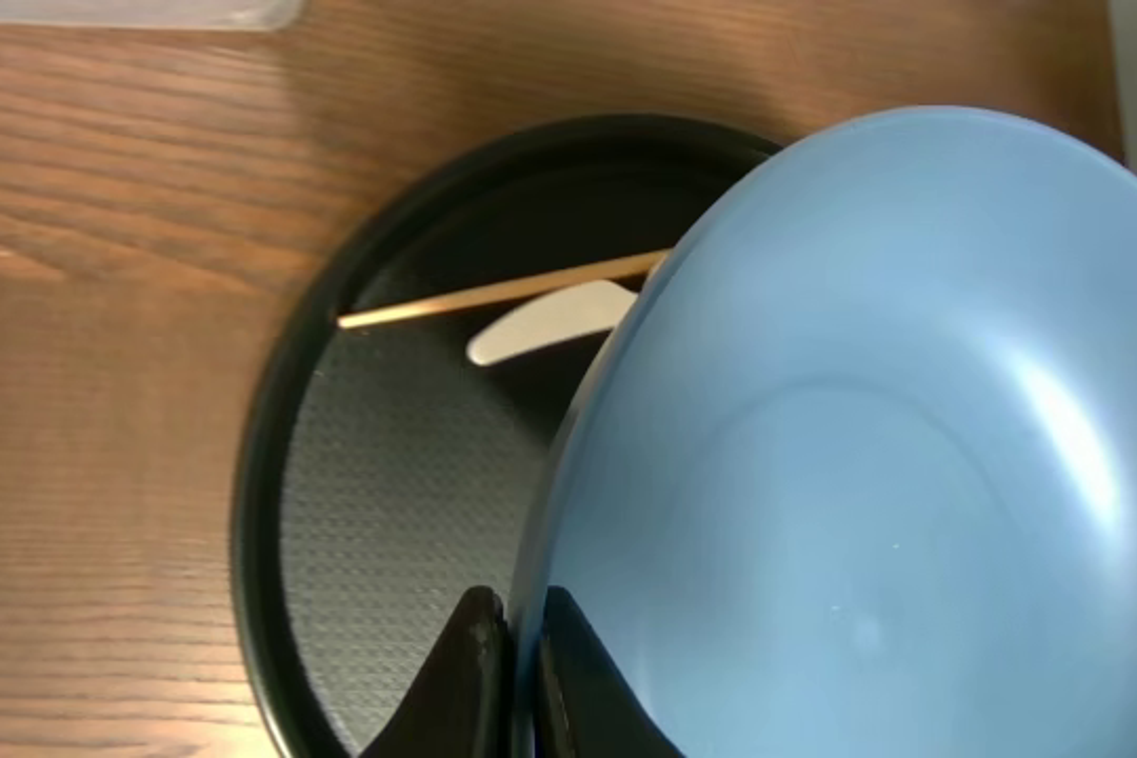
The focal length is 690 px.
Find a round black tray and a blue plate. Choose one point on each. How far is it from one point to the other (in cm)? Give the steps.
Round black tray: at (399, 434), depth ≈ 29.0 cm
Blue plate: at (858, 529), depth ≈ 14.6 cm
Gap in the image plane ≈ 12.4 cm
Depth gap = 29.0 - 14.6 = 14.4 cm
Distance = √(gap in the image plane² + depth gap²) = √(12.4² + 14.4²) = 19.0 cm
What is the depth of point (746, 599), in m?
0.134
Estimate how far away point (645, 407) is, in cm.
12.2
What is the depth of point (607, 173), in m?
0.321
